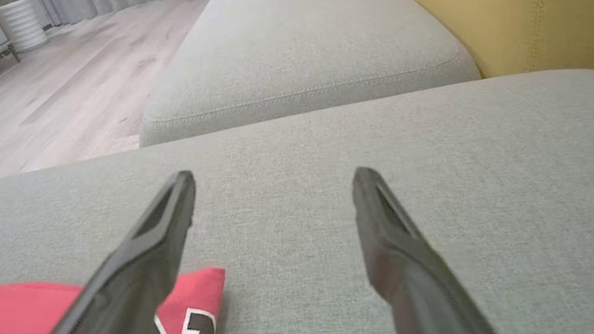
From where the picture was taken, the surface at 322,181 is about 33.6cm away.
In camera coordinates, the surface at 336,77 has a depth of 59.9cm.
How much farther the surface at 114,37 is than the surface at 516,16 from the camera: 209.4cm.
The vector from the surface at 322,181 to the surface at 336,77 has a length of 30.3cm.
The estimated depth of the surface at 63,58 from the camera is 247.8cm.
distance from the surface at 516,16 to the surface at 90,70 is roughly 217.2cm
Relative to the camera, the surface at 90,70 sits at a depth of 212.3cm.
